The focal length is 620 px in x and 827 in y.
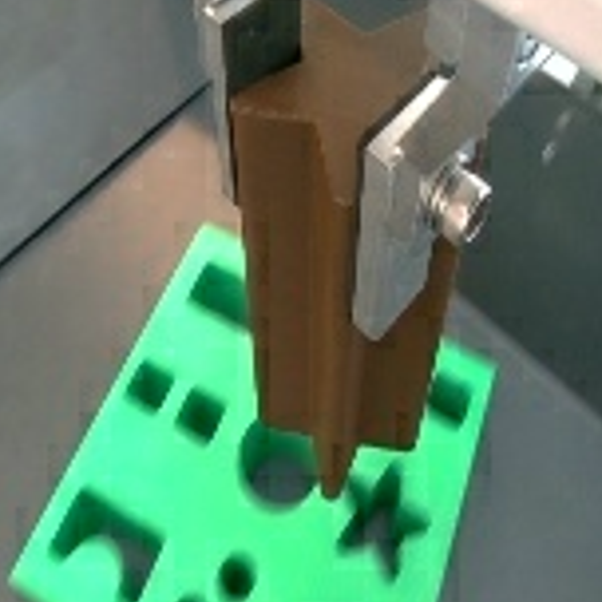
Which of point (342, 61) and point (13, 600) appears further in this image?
point (13, 600)

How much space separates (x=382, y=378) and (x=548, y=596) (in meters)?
0.307

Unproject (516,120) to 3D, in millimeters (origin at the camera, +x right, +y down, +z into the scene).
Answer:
(146, -91, 427)

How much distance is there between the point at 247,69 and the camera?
0.137m

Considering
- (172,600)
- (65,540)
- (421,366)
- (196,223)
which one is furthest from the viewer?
(196,223)

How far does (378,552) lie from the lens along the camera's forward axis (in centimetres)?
40.5

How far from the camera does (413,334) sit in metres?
0.156

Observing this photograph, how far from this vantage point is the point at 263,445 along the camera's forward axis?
0.426 metres

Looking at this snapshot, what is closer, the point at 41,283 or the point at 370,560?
the point at 370,560

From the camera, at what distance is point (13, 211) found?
1.713 ft

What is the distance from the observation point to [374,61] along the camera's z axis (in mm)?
142

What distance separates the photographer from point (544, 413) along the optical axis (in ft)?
1.530

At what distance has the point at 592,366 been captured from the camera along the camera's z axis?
453mm

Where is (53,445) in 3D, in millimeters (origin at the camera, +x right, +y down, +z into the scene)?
(-181, 79, 443)

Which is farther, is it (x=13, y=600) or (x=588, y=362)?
(x=588, y=362)

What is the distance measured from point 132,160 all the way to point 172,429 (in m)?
0.251

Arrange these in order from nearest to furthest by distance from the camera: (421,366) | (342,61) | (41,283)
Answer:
(342,61) → (421,366) → (41,283)

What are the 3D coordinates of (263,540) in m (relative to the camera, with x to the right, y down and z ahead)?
(-0.023, 0.108, 0.365)

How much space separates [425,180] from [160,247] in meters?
0.444

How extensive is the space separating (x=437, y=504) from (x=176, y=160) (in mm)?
342

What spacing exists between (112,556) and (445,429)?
0.216 metres

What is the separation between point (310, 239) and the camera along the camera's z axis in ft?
0.466

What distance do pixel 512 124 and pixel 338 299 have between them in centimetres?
33.6
